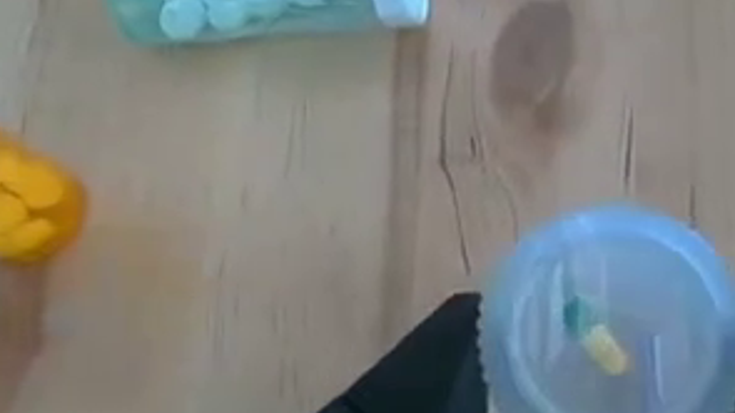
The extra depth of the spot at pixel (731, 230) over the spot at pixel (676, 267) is fifty-eight millimetres.
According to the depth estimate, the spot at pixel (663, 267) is eighty-seven millimetres from the camera.
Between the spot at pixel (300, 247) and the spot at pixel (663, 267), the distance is ninety-two millimetres.
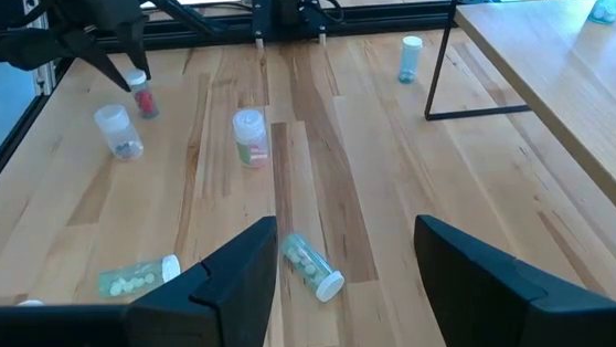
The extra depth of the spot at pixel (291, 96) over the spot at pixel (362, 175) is one hundred millimetres.
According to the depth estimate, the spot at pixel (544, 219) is three hundred fifty-four millimetres from the camera.
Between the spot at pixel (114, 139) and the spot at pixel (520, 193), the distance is four hundred forty-eight millimetres.
